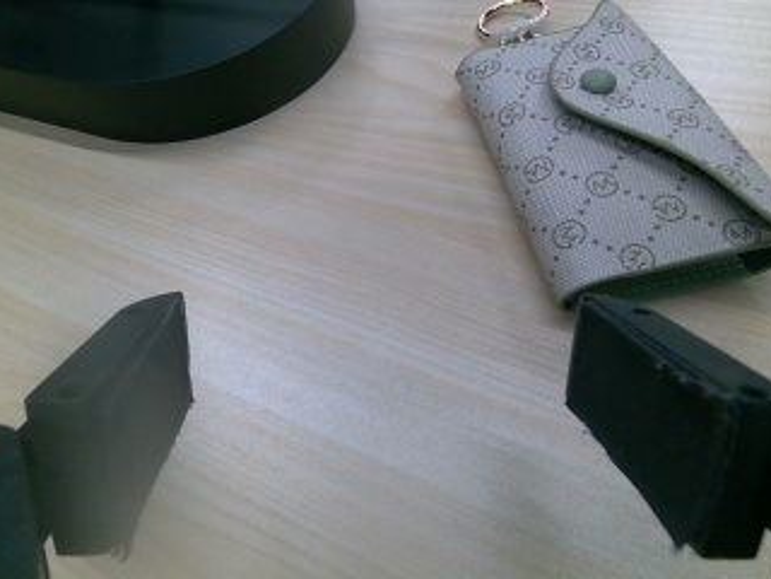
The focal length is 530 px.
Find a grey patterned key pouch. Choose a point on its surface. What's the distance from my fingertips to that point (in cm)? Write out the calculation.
Where the fingertips would meet: pixel (373, 319), depth ≈ 11.2 cm
Grey patterned key pouch: pixel (656, 213), depth ≈ 14.0 cm
Ahead = object depth - fingertip depth = 14.0 - 11.2 = 2.8 cm
Right of the fingertips ≈ 7.9 cm
Down from the fingertips ≈ -2.7 cm
Straight-line distance = √(ahead² + right² + down²) = √(2.8² + 7.9² + (-2.7)²) = 8.8 cm
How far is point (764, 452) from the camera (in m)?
0.06
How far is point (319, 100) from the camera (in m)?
0.21
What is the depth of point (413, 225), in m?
0.17
